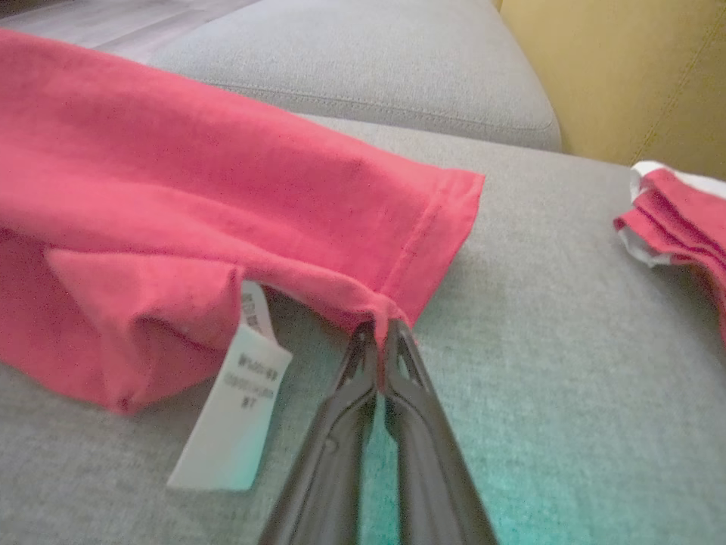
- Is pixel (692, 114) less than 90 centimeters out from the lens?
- yes
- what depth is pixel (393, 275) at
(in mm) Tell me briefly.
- Pixel (393, 275) lies at roughly 121 millimeters from the camera.
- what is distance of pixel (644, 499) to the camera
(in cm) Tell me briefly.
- Seen from the camera, pixel (644, 499) lies at a depth of 9.8 centimeters.
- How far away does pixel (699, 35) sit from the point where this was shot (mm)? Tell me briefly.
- The estimated depth of pixel (699, 35) from the camera is 341 millimeters.
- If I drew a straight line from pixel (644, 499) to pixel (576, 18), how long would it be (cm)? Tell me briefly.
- The segment joining pixel (644, 499) and pixel (576, 18) has a length of 70.4 centimeters.
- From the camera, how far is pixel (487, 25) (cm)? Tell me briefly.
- Seen from the camera, pixel (487, 25) lies at a depth of 75.7 centimeters.
